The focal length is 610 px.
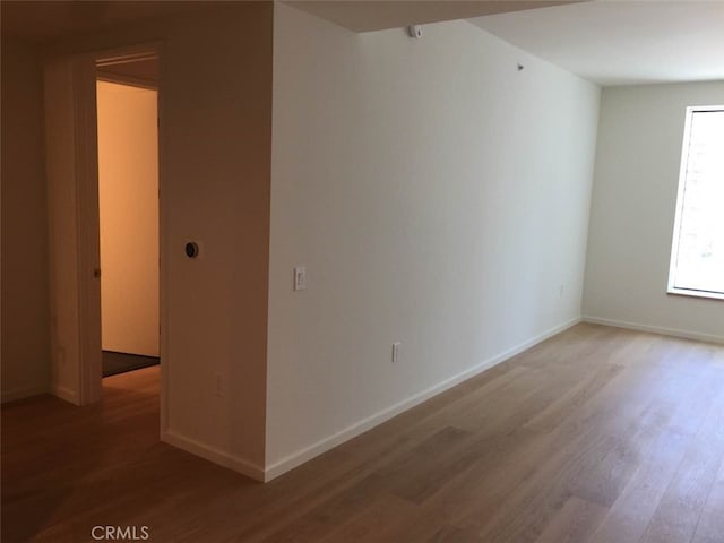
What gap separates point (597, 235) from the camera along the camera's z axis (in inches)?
271

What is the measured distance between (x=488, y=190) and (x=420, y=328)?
4.23 feet

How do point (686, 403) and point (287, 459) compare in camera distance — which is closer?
point (287, 459)

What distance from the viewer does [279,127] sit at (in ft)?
9.20

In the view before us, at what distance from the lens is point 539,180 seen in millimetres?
5520

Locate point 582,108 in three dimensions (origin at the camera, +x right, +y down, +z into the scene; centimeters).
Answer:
(225, -167, 625)

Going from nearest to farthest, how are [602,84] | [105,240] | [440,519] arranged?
1. [440,519]
2. [105,240]
3. [602,84]

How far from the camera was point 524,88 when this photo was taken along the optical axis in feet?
16.5

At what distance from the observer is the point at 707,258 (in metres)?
6.49

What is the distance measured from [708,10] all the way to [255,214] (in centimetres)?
306

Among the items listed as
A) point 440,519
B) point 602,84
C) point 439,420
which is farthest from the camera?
point 602,84

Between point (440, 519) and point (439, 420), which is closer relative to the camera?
point (440, 519)

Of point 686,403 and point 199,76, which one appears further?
point 686,403

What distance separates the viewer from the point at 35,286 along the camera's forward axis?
4.03m

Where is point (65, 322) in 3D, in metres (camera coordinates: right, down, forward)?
(-1.94, 0.34, 4.00)

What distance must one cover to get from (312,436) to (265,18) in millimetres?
2083

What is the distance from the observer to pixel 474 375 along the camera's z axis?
15.7ft

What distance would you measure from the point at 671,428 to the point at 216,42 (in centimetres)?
352

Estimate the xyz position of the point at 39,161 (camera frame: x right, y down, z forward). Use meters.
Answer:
(-2.08, -0.71, 3.94)

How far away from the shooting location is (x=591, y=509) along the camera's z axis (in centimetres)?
284

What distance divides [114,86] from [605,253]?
208 inches

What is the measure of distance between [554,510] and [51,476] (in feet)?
7.89

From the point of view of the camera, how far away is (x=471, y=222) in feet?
14.7
